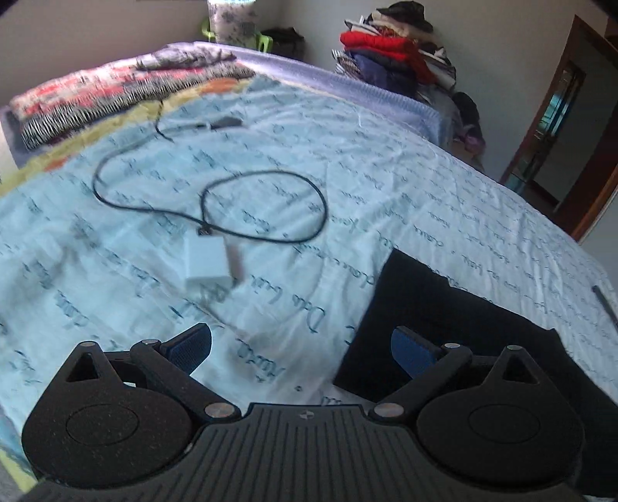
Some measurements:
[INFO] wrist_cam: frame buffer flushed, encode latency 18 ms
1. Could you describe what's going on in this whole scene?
A black two-fingered gripper with blue pads reaches over a bed covered in a pale blue printed sheet. A white charger with a long dark cable and a piece of black clothing lie on the bed. Folded patterned bedding and a pile of clothes can be seen further back.
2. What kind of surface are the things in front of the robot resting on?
They are resting on a bed with a light blue printed sheet.
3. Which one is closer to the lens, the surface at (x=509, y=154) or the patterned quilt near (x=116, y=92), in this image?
The patterned quilt near (x=116, y=92)
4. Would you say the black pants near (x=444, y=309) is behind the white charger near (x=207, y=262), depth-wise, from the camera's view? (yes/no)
Yes
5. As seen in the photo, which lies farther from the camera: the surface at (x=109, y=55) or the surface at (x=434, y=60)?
The surface at (x=434, y=60)
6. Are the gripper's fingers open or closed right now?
The gripper is open, with its two fingers spread apart.
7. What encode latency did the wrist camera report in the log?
The log reports an encode latency of 18 ms.
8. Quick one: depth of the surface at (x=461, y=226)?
42.6 centimeters
